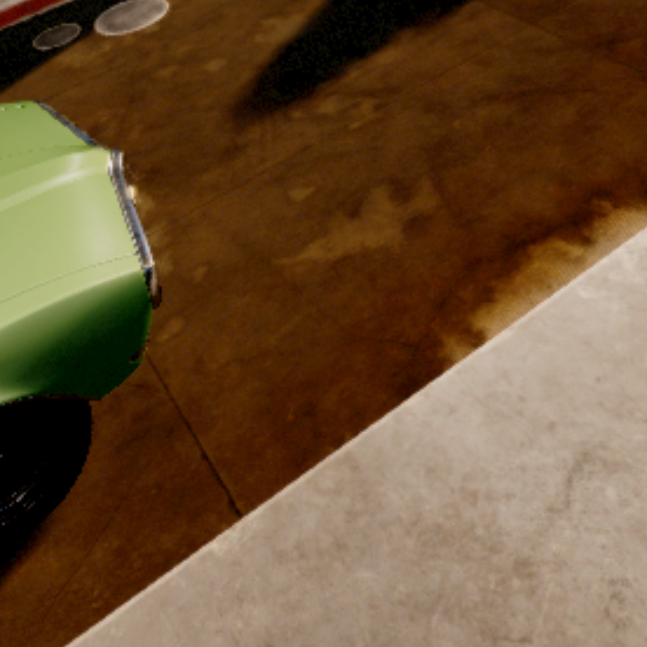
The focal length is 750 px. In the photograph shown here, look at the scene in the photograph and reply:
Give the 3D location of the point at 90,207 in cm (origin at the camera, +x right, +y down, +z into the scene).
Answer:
(-100, -52, 327)

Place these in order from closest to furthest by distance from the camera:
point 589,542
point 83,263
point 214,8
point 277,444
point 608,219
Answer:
point 589,542, point 83,263, point 277,444, point 608,219, point 214,8

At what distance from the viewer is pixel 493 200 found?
3.99m

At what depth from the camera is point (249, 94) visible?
519cm

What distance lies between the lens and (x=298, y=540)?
285 centimetres

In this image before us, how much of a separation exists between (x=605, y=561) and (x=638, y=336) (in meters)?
0.93

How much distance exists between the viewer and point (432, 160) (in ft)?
14.1

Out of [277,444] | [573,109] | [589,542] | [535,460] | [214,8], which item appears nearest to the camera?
[589,542]

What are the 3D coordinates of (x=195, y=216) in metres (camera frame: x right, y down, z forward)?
(-0.74, -0.66, 4.45)

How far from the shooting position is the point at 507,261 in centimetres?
375

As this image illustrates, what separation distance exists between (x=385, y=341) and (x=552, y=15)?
10.1ft

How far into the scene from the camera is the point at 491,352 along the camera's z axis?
3.14 metres

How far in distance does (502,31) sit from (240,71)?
196 cm

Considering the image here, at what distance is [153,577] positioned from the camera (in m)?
3.11

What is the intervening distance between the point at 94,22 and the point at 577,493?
5835 millimetres

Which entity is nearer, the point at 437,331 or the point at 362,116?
the point at 437,331

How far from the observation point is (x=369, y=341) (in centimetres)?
358

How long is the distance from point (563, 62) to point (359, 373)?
8.91 feet

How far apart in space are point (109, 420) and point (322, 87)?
2694 millimetres

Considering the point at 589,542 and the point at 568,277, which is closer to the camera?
the point at 589,542

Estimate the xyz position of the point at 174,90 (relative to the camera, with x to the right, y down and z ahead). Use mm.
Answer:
(-1098, -1759, 5451)

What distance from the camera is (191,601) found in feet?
9.21

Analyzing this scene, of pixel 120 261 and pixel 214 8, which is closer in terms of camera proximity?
pixel 120 261
